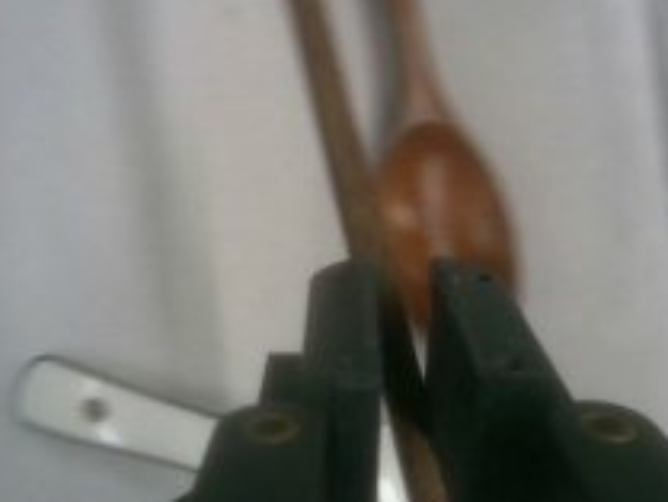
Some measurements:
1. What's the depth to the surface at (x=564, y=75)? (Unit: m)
0.216
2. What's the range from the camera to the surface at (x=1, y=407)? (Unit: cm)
16.9
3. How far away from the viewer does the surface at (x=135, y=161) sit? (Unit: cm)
18.3
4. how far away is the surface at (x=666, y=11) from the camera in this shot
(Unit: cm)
22.8
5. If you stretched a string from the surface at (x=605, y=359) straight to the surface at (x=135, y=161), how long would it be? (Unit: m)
0.148
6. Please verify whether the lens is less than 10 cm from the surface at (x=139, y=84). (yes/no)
No
